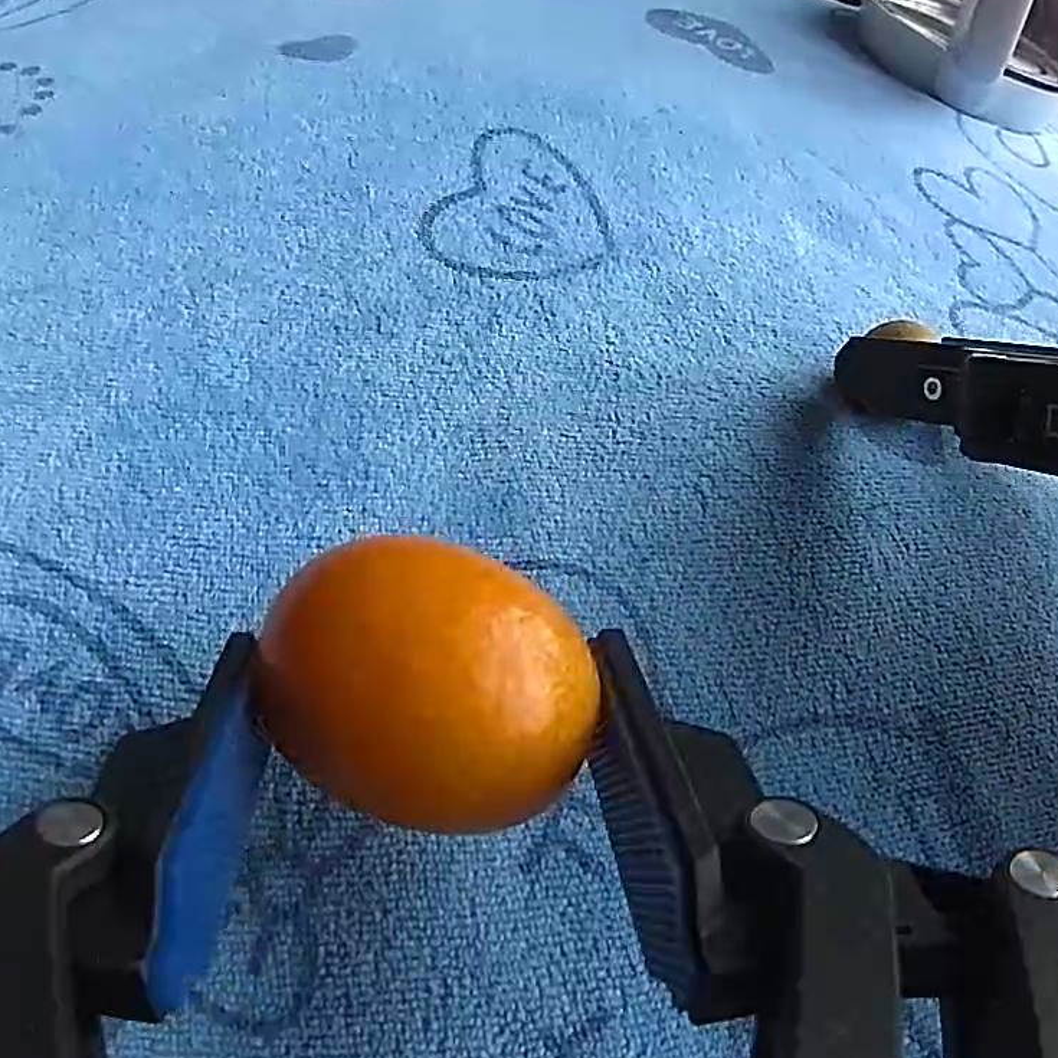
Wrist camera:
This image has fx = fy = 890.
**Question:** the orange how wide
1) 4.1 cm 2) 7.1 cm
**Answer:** 1

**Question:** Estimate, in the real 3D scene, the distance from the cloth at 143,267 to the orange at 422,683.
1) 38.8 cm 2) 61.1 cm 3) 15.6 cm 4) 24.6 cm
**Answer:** 3

